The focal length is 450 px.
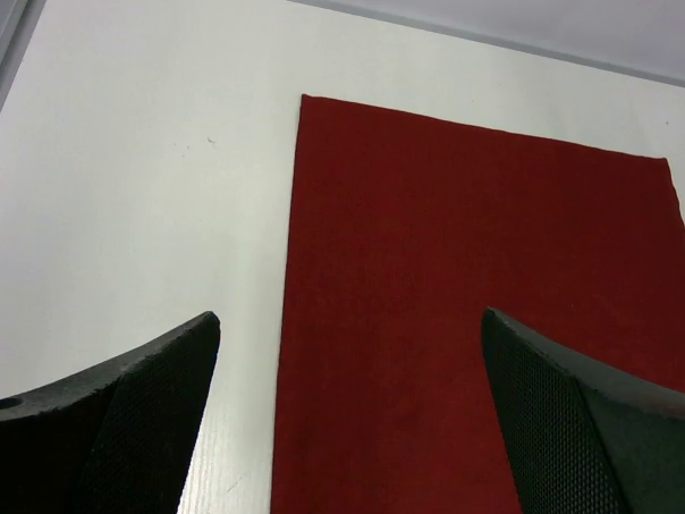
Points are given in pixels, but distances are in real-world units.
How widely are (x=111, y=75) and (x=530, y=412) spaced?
520 mm

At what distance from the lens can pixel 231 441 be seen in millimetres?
369

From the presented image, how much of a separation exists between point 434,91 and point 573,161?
0.648ft

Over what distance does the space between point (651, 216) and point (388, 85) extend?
0.37 metres

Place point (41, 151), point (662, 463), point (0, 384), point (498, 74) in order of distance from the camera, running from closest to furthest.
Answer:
point (662, 463) → point (0, 384) → point (41, 151) → point (498, 74)

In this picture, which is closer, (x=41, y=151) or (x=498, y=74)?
(x=41, y=151)

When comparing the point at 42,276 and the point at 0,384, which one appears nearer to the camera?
the point at 0,384

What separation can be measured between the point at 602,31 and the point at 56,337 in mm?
761

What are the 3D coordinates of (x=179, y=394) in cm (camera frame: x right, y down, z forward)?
(-4.2, 3.6, 11.6)

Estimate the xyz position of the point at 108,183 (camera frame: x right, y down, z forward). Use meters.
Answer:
(-0.224, -0.071, 0.427)

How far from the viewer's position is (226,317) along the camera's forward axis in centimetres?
40.4

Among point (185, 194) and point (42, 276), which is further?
point (185, 194)

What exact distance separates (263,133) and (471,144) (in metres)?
0.25

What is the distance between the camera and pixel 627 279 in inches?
19.97

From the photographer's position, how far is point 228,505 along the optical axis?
0.35 metres

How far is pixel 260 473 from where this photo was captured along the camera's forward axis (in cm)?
36.5

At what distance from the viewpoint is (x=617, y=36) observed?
62.4cm

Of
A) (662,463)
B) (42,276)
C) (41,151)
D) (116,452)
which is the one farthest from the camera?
(41,151)

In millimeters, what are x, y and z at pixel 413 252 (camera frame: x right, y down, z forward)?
(74, -5, 464)

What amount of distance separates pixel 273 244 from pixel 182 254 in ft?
0.28

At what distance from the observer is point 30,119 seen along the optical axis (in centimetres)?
43.5

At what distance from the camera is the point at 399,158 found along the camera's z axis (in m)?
0.50

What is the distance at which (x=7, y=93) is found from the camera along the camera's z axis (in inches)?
17.34
